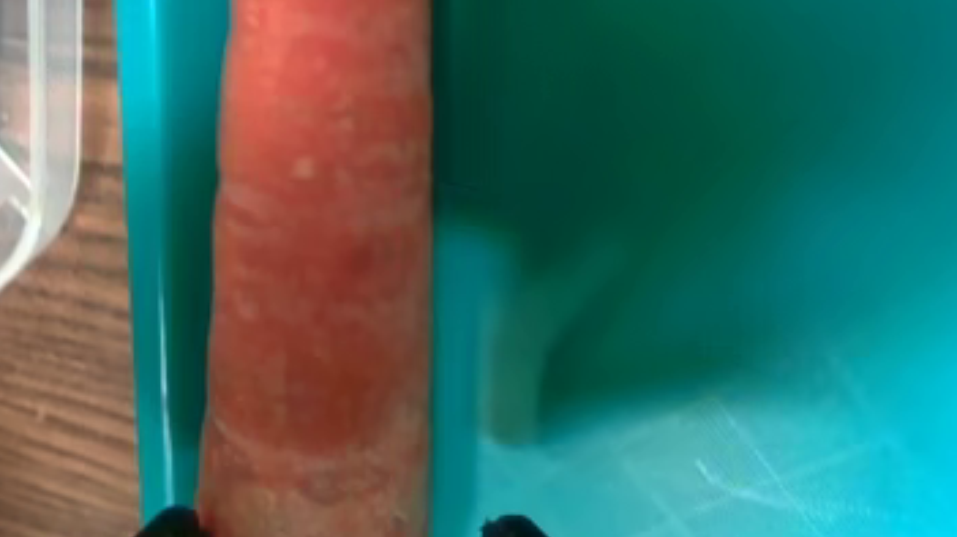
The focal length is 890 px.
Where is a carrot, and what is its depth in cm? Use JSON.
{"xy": [320, 361], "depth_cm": 8.2}
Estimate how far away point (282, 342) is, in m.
0.082
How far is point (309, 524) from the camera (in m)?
0.087
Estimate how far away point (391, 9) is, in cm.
7.4
